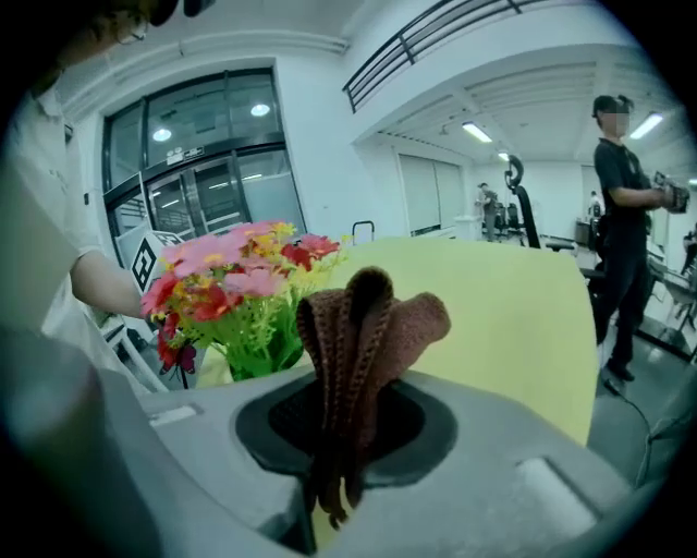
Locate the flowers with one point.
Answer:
(240, 289)

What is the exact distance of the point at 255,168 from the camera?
90.09 inches

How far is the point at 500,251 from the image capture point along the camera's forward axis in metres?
0.480

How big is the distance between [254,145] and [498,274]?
3474 mm

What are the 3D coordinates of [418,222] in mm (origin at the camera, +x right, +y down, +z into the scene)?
(1844, -1567, 4136)

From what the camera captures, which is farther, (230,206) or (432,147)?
(432,147)

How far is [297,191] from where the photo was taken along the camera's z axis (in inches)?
102.55

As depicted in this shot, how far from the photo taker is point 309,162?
2.408 m

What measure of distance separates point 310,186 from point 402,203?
213.0 centimetres

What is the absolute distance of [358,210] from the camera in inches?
121.07

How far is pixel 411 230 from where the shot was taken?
13.338 ft

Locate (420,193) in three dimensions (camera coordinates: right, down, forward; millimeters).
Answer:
(1882, -2339, 3913)

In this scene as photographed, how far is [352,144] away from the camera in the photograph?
102.79 inches

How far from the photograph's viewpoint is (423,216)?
13.642ft

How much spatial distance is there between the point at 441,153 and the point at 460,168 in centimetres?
135.2

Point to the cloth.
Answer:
[366,328]

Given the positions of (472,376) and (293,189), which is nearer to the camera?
(472,376)

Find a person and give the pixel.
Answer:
(621, 207)

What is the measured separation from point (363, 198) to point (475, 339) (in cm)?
332.4

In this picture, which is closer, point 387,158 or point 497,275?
point 497,275
